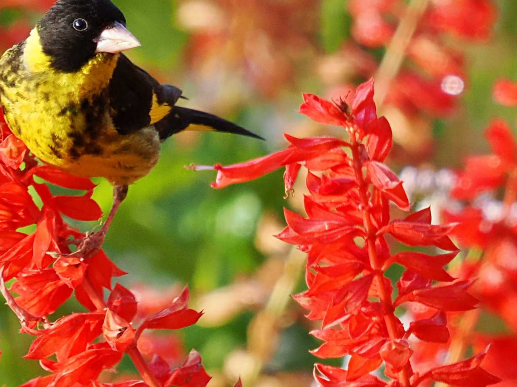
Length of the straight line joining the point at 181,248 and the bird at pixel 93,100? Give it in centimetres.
22.0 cm

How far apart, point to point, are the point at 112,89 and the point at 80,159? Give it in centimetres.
2.7 cm

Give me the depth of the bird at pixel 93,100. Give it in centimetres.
45.1 cm

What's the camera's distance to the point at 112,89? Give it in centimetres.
46.1 cm

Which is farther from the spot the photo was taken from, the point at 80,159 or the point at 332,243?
the point at 80,159

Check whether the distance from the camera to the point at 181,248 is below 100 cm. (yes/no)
yes

